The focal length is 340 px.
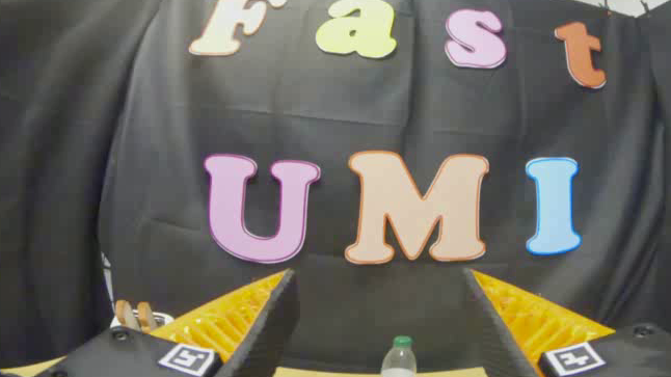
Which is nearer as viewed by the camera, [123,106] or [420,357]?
[420,357]

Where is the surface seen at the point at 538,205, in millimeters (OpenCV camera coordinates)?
(502, 64, 745)

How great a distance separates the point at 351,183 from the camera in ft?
2.619

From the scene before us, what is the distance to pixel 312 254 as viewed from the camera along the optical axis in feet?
2.565

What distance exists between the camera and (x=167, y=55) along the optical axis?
88.5 centimetres

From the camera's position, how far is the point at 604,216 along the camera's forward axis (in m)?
0.705

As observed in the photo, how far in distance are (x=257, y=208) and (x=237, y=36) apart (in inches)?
22.55

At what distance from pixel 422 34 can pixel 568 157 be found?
573mm

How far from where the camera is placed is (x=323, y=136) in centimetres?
82.0

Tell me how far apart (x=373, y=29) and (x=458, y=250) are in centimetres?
71.7

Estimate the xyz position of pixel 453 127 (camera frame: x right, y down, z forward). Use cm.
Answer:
(29.1, -17.1, 79.4)

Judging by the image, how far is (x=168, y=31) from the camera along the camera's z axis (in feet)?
2.949

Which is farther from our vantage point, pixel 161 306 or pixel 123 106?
pixel 123 106

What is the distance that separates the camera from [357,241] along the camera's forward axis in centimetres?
77.4

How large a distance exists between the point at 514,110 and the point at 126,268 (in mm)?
1170

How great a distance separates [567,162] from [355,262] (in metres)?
0.620

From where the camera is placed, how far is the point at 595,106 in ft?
2.498

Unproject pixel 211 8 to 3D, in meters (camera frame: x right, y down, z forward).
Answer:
(-0.437, -0.642, 0.913)

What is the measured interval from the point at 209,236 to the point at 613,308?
3.672 feet

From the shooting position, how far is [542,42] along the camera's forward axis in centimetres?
80.6
